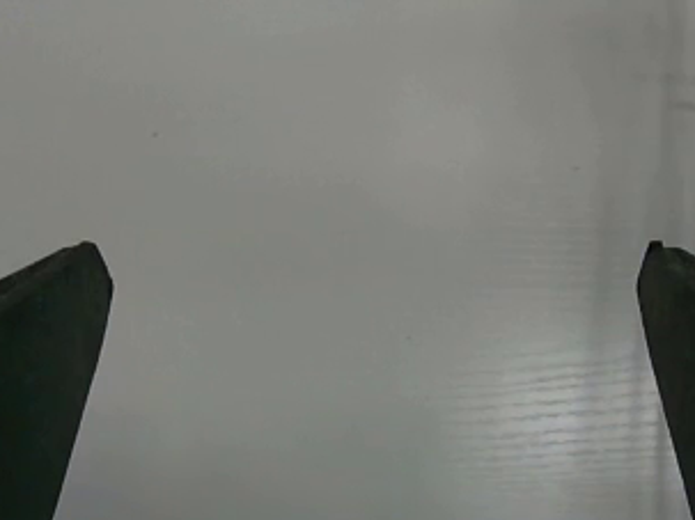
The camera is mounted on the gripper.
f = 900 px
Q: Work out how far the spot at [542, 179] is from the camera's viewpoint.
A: Roughly 371mm.
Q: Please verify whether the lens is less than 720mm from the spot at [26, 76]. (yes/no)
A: Yes.
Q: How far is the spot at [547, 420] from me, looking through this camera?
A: 350mm or so.
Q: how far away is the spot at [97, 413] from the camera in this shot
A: 360mm.
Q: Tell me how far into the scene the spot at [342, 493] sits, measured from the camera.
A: Approximately 349mm.
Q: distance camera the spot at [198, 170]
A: Roughly 379mm.
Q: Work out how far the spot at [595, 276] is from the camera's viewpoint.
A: Roughly 361mm from the viewpoint.
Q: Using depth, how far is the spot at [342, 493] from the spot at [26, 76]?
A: My estimate is 221mm.
